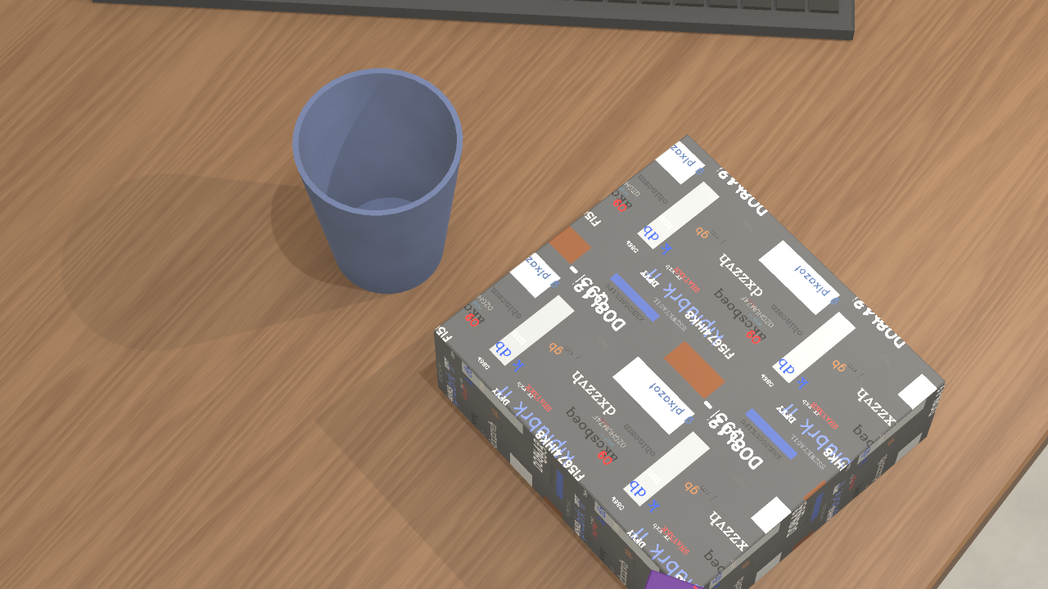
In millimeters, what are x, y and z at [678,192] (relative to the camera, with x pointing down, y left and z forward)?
(-53, -80, 1316)

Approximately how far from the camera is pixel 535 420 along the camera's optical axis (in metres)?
1.258

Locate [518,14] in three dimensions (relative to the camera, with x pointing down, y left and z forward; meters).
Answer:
(-0.159, 0.003, 1.436)

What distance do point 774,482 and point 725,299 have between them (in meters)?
0.102

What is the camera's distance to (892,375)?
49.94 inches

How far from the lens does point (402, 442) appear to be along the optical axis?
1.330 m

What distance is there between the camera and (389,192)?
1387 millimetres

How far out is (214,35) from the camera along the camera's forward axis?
1444 mm

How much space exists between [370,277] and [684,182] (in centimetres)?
17.5

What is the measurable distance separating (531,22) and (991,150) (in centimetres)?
26.8

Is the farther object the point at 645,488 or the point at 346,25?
the point at 346,25

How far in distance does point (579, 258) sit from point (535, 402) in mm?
84

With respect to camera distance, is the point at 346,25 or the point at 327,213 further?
the point at 346,25

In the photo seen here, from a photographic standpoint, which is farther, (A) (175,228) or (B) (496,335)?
(A) (175,228)

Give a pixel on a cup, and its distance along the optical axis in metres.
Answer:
[381,167], 1.368 metres

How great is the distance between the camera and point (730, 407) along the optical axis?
4.137 ft

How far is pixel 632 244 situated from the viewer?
51.28 inches

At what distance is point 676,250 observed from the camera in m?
1.301
